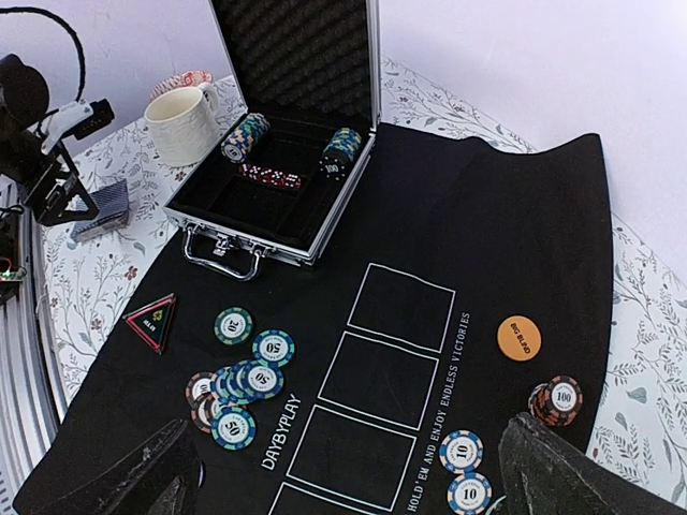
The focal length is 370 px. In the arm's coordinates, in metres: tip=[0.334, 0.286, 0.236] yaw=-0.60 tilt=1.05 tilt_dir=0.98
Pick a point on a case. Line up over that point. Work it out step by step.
Case: pixel (304, 56)
Going straight down, the gripper lands at: (357, 465)
Error right in the image: about -0.047 m
Error up in the image: about 0.419 m
Image right, in the arm's axes = (cos(yaw), sin(yaw)) = (cos(-0.60), sin(-0.60)) = (0.825, -0.565)
Image up, in the arm's axes = (-sin(yaw), cos(yaw)) = (0.565, 0.825)
Move = error right * image right + error up * image up = -0.047 * (0.825, -0.565) + 0.419 * (0.565, 0.825) = (0.198, 0.372) m
Target = tip + move = (0.334, 0.286) + (0.198, 0.372) = (0.532, 0.658) m
Distance to move = sqrt(0.198^2 + 0.372^2) = 0.421 m
Lined up before the move (within 0.02 m)? 0.421 >= 0.02, so no
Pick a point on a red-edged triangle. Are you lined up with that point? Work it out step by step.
Red-edged triangle: pixel (151, 321)
Going straight down, the gripper lands at: (357, 465)
Error right in the image: about -0.217 m
Error up in the image: about 0.136 m
Image right, in the arm's axes = (cos(yaw), sin(yaw)) = (cos(-0.60), sin(-0.60)) = (0.825, -0.565)
Image up, in the arm's axes = (-sin(yaw), cos(yaw)) = (0.565, 0.825)
Move = error right * image right + error up * image up = -0.217 * (0.825, -0.565) + 0.136 * (0.565, 0.825) = (-0.102, 0.235) m
Target = tip + move = (0.334, 0.286) + (-0.102, 0.235) = (0.232, 0.521) m
Distance to move = sqrt((-0.102)^2 + 0.235^2) = 0.256 m
Lined up (within 0.02 m)? 0.256 >= 0.02, so no
